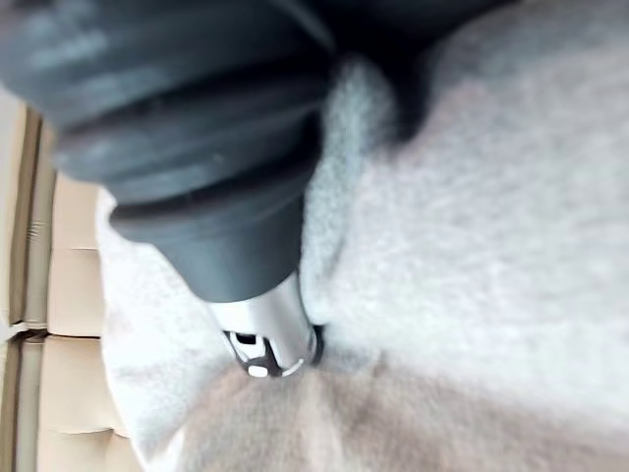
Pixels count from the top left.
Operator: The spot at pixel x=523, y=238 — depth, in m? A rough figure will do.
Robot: 0.07 metres
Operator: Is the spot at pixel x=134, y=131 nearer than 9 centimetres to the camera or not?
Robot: yes
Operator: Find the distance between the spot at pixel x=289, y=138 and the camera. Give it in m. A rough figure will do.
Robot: 0.08 metres
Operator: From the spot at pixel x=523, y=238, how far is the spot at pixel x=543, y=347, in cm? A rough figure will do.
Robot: 3 centimetres
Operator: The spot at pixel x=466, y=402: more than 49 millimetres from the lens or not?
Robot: yes
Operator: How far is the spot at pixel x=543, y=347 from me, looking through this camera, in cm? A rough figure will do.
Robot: 7 centimetres
